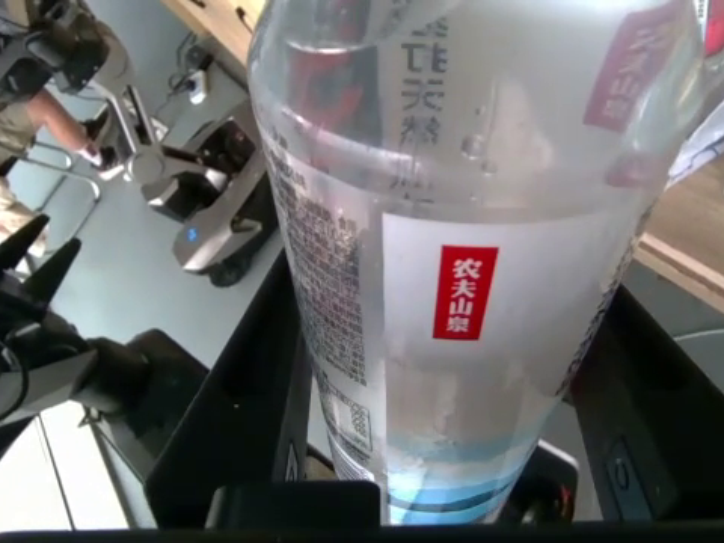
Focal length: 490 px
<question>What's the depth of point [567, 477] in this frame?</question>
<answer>That's 90.9 cm.</answer>
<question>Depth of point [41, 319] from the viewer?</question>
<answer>Roughly 51.8 cm from the viewpoint.</answer>
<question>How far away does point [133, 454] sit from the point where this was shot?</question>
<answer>Around 60.6 cm.</answer>
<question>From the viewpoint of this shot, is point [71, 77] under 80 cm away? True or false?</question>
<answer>false</answer>
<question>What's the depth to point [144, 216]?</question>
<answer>Depth: 227.4 cm.</answer>
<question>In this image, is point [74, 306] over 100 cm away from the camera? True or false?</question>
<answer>true</answer>
